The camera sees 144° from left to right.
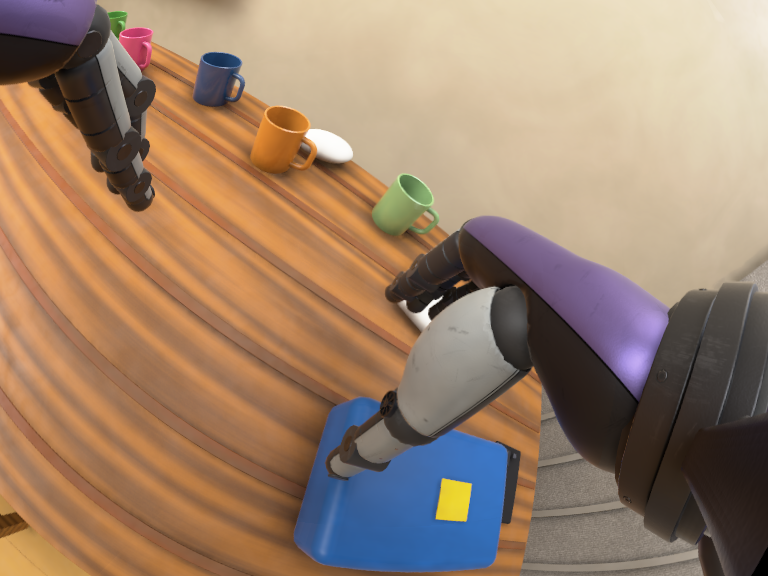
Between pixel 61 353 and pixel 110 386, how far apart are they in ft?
0.26

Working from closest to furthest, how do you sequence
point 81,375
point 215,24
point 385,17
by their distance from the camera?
point 81,375 → point 385,17 → point 215,24

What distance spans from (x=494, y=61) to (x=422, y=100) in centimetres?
23.8

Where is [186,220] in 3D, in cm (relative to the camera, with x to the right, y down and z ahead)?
(-28.6, -9.8, 37.0)

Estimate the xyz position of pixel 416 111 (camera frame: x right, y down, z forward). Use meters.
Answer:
(0.094, -0.512, 0.780)

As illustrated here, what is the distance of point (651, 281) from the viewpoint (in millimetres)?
863

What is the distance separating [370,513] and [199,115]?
714 millimetres

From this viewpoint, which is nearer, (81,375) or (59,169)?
(81,375)

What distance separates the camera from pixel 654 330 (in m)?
0.07

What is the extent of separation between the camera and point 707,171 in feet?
1.70

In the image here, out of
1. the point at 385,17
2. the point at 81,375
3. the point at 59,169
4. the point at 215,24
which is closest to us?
the point at 81,375

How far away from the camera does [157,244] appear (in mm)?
329

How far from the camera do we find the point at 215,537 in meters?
0.21

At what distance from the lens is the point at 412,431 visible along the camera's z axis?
5.97 inches

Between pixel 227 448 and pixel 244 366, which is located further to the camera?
pixel 244 366

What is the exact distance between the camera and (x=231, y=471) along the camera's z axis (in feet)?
0.85

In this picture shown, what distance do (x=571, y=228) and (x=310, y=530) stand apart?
104.2 cm

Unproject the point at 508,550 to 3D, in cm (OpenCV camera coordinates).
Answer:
(22.4, 47.2, 37.1)

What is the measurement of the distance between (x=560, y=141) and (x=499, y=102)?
208mm

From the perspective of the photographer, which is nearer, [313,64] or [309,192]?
[309,192]

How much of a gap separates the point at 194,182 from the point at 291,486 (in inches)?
18.04

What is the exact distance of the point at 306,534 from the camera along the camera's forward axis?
0.731 feet

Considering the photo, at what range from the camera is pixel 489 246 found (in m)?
0.16
